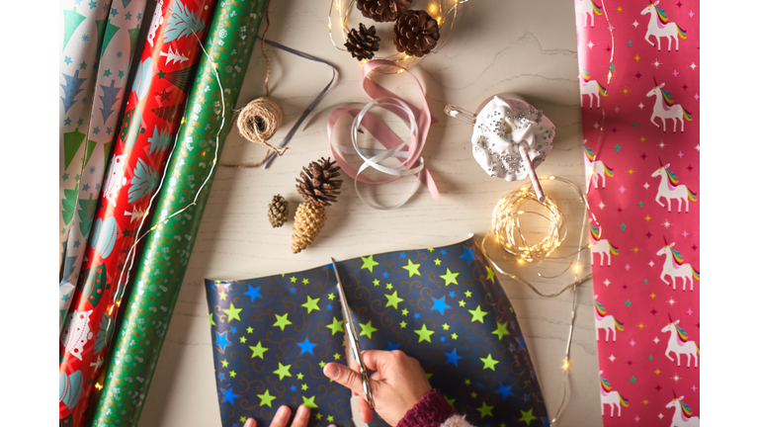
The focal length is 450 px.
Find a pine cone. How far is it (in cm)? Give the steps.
Position in the image: (320, 182)
Edge pixels: (298, 208), (330, 159)
Apparent size = sqrt((330 - 298)^2 + (208 - 159)^2) = 59 px
Real size ≈ 6.6 cm
Depth = focal length * real size / apparent size = 450 * 6.6 / 59 = 50.3 cm
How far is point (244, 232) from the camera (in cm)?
54.5
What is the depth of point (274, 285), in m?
0.539
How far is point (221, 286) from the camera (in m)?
0.539
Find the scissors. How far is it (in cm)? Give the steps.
Position in the image: (354, 337)
Edge pixels: (332, 258), (372, 406)
Apparent size = sqrt((372 - 332)^2 + (406 - 258)^2) = 153 px
Real size ≈ 17.1 cm
Depth = focal length * real size / apparent size = 450 * 17.1 / 153 = 50.3 cm
